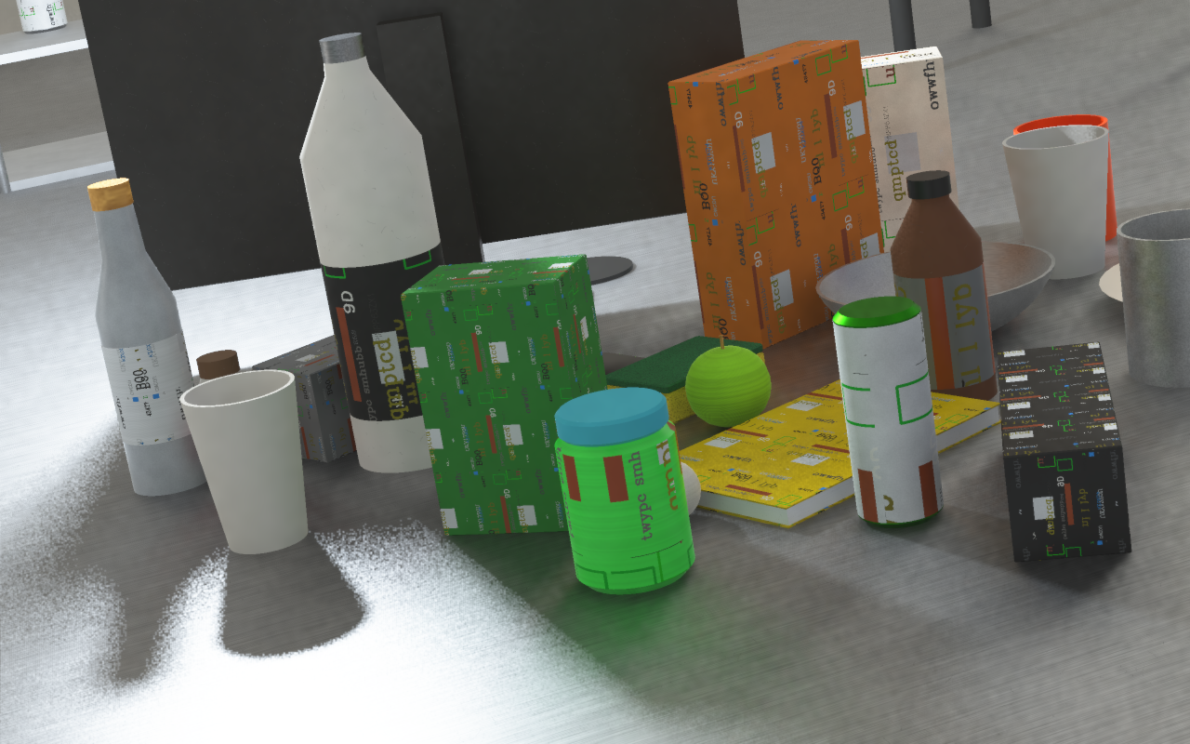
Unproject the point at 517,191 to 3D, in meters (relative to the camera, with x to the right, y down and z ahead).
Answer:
(-0.068, -0.158, 1.915)

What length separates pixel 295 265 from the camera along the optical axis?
193.4 centimetres

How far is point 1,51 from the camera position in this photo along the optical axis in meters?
3.068

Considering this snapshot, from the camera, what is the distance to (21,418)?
189.1cm

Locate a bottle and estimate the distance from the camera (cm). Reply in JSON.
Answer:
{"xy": [371, 248], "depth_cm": 153.8}

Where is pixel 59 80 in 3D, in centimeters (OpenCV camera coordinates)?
(-104.2, -56.7, 426.3)

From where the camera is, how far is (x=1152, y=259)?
1482 millimetres

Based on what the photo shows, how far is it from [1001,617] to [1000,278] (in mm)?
618

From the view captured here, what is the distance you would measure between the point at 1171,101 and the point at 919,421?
1.243m

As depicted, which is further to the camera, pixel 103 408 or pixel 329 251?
pixel 103 408

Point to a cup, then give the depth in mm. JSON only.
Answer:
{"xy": [1062, 193], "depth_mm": 1776}

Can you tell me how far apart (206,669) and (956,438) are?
1.695 feet

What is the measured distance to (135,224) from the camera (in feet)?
5.216

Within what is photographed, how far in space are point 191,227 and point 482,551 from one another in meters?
0.640

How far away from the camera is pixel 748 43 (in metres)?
3.335

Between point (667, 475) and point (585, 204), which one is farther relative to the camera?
point (585, 204)

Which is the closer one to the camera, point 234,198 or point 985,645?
point 985,645

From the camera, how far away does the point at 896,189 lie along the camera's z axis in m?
1.953

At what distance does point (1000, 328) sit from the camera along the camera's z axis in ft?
5.573
